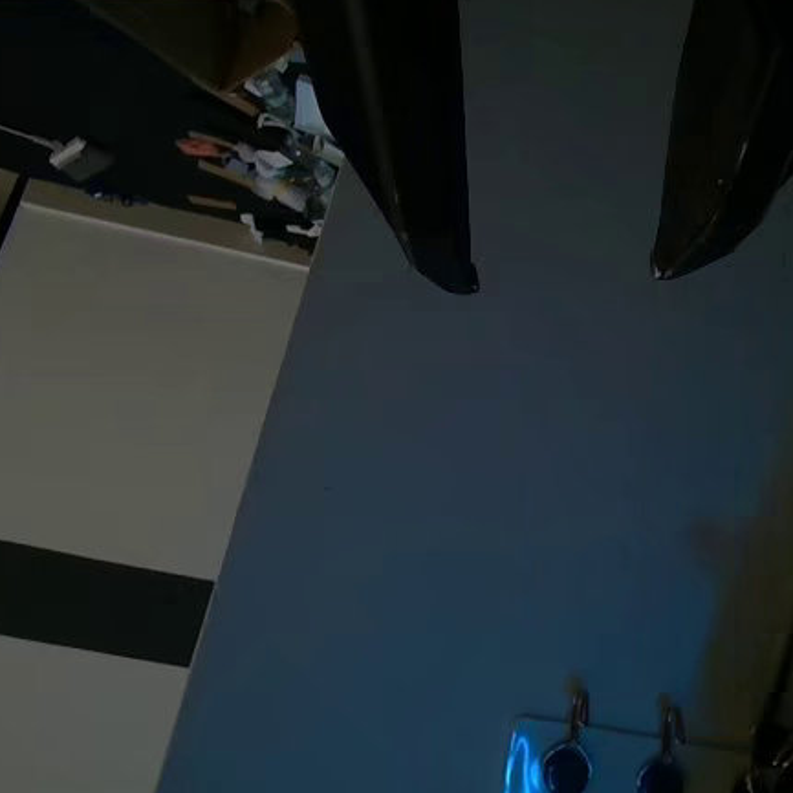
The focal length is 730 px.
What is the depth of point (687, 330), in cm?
41.2
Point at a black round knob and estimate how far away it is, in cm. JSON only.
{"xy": [660, 781], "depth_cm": 35.4}
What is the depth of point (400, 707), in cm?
34.2
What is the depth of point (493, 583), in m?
0.36
